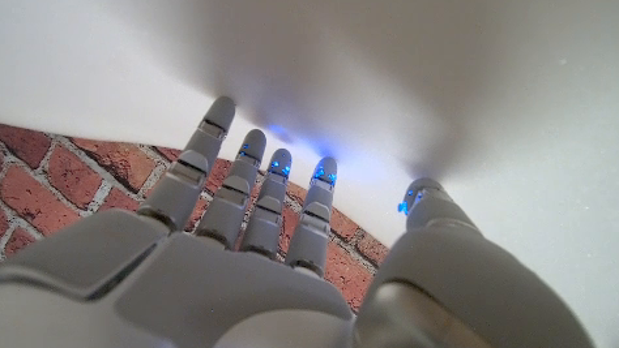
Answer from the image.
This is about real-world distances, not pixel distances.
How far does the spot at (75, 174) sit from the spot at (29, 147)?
3.2 inches
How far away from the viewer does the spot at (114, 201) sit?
16.5 inches
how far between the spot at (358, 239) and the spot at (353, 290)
2.9 inches
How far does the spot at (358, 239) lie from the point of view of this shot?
17.6 inches
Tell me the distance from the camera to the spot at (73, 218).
16.2 inches
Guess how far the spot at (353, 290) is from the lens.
17.6 inches
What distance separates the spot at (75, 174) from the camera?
16.2 inches
